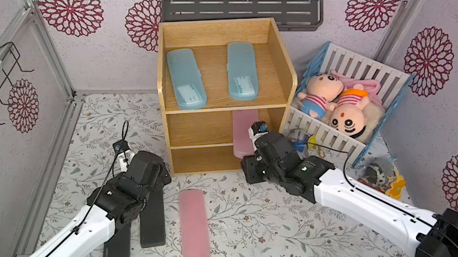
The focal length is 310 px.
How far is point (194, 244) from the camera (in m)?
0.862
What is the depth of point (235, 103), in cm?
76.8
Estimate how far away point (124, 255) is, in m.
0.823
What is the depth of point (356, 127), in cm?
96.5
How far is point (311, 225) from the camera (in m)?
0.898
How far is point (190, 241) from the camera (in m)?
0.864
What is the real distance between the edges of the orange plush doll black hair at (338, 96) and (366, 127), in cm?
14.1
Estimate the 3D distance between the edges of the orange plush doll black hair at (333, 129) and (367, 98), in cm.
14.4
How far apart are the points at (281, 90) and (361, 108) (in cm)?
37.4
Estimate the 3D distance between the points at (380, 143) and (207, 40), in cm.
71.1
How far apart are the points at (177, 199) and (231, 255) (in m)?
0.228
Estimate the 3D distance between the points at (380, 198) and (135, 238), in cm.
63.8
